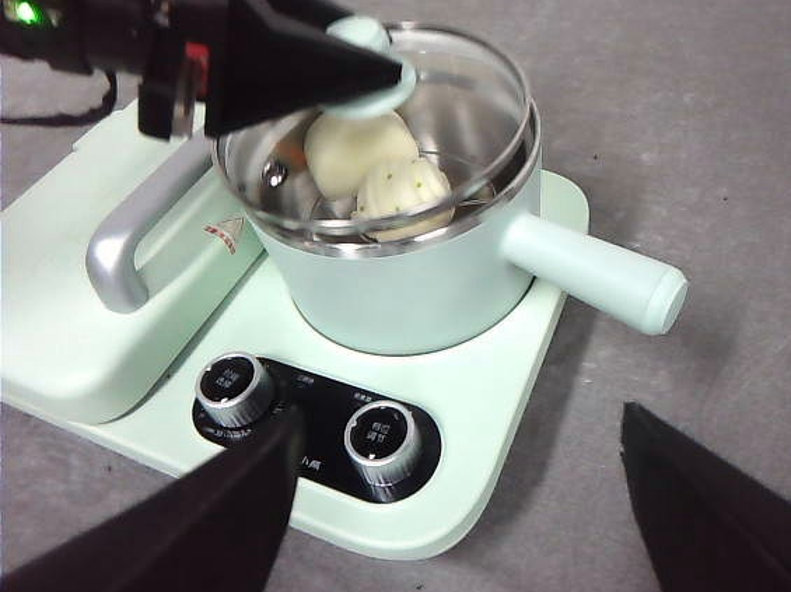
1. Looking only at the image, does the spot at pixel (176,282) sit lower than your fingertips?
no
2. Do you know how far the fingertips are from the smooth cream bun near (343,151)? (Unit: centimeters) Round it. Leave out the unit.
26
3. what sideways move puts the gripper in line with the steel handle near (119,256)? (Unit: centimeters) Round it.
left: 17
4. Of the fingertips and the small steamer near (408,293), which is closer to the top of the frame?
the small steamer near (408,293)
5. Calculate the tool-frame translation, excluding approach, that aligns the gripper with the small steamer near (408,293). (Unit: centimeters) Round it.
left: 2 and down: 4
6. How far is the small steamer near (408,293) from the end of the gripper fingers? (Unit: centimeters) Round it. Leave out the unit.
18
